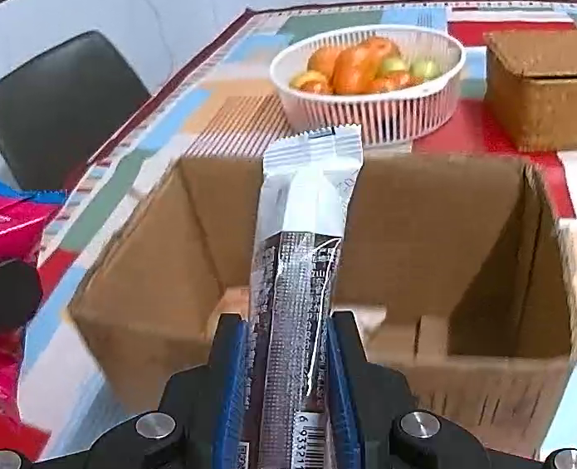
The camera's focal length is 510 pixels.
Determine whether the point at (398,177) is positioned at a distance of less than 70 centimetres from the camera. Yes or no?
yes
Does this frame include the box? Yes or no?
yes
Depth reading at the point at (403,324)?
~36.2 centimetres
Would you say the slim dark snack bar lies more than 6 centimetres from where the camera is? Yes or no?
yes
